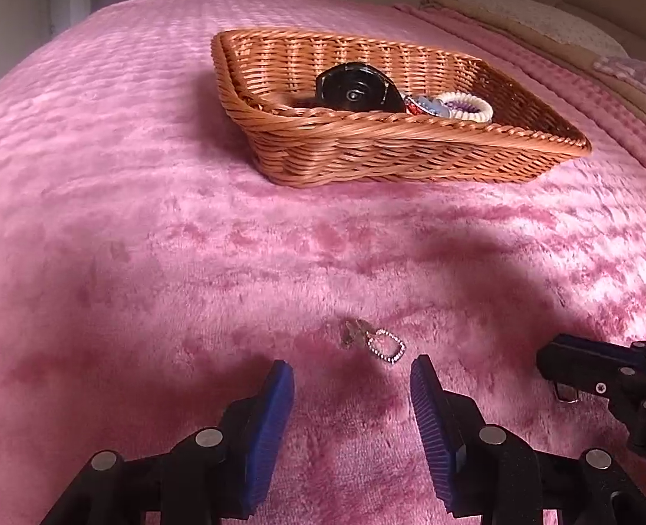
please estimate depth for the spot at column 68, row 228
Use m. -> approximately 0.163 m
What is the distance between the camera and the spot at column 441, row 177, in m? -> approximately 0.247 m
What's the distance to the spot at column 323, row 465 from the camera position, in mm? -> approximately 108 mm
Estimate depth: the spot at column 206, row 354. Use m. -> approximately 0.130 m
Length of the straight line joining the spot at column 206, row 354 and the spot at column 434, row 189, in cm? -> approximately 17.9 cm
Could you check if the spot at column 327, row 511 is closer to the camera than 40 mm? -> no
